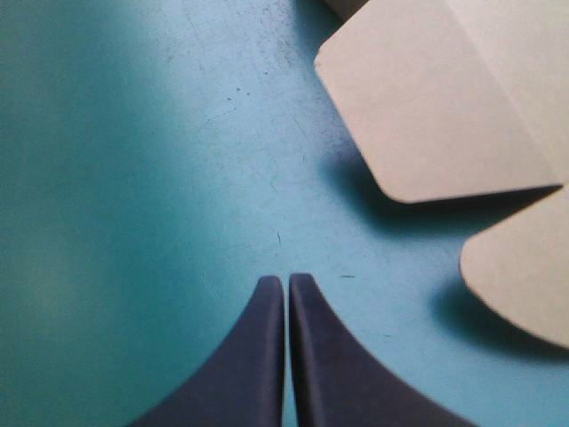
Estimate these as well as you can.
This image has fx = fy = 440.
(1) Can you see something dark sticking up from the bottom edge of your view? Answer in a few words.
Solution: Yes, near the middle.
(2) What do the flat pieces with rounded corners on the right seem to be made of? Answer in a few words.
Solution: Cardboard, by the look of it
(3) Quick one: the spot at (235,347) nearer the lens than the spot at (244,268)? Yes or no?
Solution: Yes.
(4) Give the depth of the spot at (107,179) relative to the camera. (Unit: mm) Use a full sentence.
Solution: The distance between the lens and the spot at (107,179) is 331 millimeters.
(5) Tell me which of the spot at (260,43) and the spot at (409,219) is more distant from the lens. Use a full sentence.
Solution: Out of the spot at (260,43) and the spot at (409,219), the one further from the camera is the spot at (260,43).
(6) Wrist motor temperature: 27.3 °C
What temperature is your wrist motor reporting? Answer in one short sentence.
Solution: My wrist motor is at 27.3 °C.
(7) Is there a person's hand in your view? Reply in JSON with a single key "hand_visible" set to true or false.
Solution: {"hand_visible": false}
